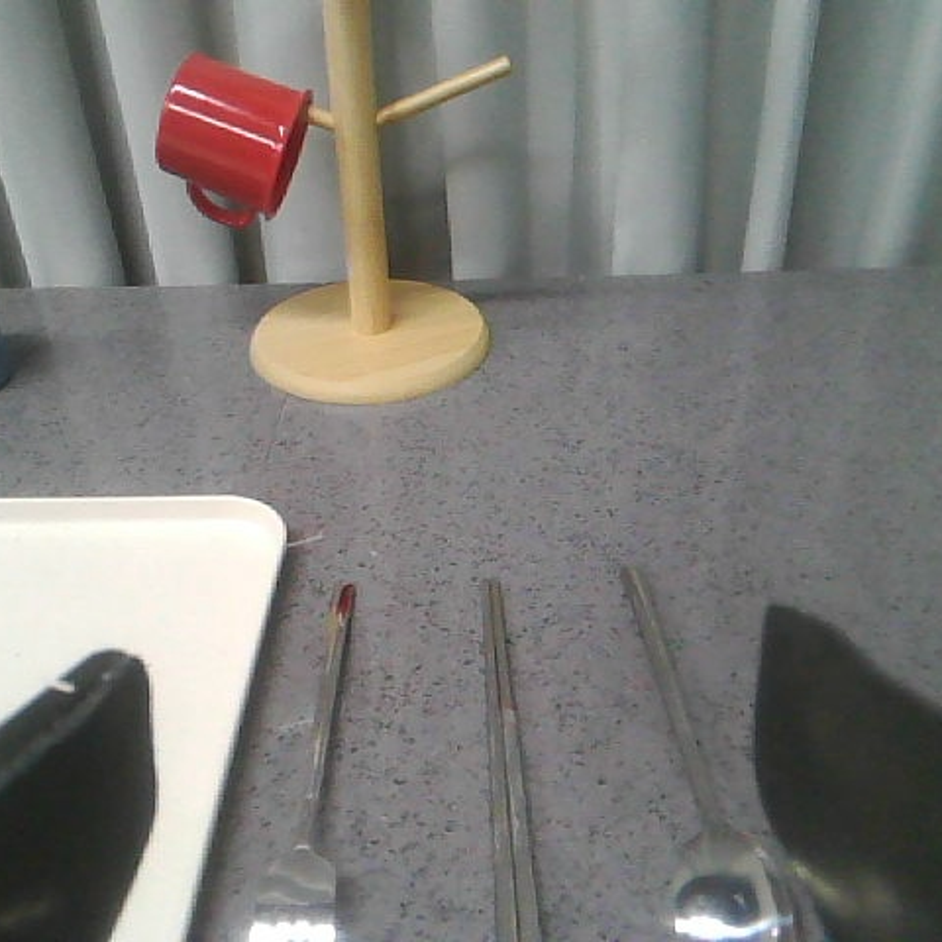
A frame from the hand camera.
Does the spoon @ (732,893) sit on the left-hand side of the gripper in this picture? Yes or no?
No
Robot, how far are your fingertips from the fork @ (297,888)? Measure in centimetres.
22.1
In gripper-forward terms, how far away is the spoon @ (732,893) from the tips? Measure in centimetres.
13.4
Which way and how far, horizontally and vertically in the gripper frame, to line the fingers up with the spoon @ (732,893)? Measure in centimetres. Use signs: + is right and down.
8.5, 16.1
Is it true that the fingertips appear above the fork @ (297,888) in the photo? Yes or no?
Yes
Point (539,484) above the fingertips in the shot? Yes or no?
Yes
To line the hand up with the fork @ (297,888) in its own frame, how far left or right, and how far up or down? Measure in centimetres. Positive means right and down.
-4.9, 16.5
